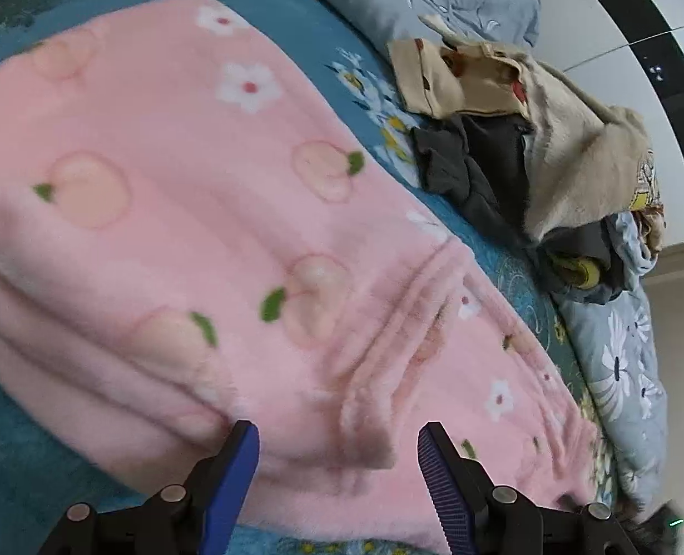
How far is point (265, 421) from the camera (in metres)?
0.122

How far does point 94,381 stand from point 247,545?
0.121 meters

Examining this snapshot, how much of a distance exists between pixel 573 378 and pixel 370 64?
0.512m

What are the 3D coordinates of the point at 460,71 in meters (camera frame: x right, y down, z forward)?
(0.147, -0.266, 0.358)

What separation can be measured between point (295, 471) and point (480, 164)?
349mm

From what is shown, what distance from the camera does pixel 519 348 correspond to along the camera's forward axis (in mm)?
272

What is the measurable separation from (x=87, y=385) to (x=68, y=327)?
2.3cm

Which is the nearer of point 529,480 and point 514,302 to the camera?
point 529,480

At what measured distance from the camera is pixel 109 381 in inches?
3.71

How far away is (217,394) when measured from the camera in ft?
0.364

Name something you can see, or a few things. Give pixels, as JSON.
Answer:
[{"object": "pink fleece garment", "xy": [195, 256]}]

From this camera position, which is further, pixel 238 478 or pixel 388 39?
pixel 388 39

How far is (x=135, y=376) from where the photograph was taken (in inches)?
3.89

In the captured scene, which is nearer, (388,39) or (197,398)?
(197,398)

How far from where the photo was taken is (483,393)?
22.8cm

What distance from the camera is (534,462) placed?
0.243 meters

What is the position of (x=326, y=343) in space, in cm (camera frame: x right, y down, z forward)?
(-0.7, 3.1, 15.8)

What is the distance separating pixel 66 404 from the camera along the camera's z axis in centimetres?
9.1
